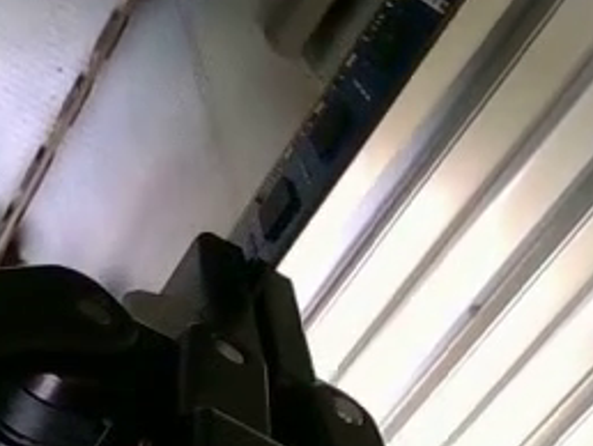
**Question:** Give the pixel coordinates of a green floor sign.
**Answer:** The camera can't see the green floor sign from here.

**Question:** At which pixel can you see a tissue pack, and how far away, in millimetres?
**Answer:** I don't see any tissue pack in this image.

**Question:** Find the ram and give the pixel.
**Answer:** <357, 67>

